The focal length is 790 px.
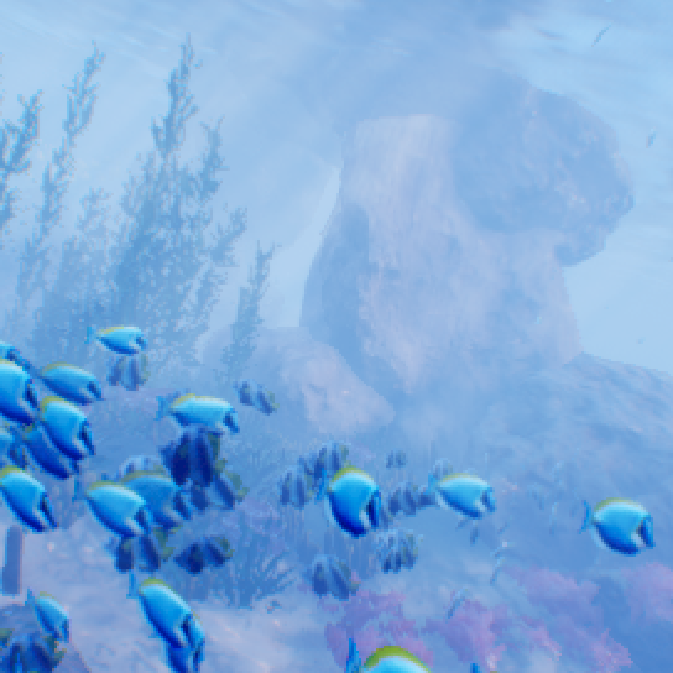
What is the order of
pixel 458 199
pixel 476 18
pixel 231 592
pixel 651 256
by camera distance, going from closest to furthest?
pixel 231 592 < pixel 476 18 < pixel 458 199 < pixel 651 256

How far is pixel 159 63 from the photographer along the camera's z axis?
143 feet

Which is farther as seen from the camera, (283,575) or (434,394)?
(434,394)

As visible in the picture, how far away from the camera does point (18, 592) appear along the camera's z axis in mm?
10749

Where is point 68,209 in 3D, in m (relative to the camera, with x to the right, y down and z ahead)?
(-14.38, -6.81, 42.94)

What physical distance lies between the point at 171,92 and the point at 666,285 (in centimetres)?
6401

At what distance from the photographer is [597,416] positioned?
19759 millimetres

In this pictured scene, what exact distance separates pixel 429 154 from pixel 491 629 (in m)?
14.8

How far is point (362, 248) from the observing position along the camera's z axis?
2162cm

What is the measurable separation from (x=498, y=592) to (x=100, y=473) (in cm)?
780

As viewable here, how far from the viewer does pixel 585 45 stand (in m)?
20.0

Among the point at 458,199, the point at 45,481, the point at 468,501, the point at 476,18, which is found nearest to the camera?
the point at 468,501

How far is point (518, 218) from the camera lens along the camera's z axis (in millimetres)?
24746

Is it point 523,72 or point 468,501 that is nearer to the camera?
point 468,501

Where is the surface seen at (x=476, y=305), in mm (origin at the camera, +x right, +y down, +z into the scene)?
(4262, -912, 23940)

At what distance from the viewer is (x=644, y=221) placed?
4206cm

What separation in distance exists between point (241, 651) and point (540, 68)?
60.1ft

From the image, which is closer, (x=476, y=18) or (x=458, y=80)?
(x=476, y=18)

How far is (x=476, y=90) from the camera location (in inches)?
982

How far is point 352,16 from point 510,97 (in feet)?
17.6

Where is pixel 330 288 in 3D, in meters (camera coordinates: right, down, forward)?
(-0.14, -1.34, 22.37)

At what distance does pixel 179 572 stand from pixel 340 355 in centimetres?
1015

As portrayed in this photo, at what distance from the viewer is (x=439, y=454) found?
69.7 feet
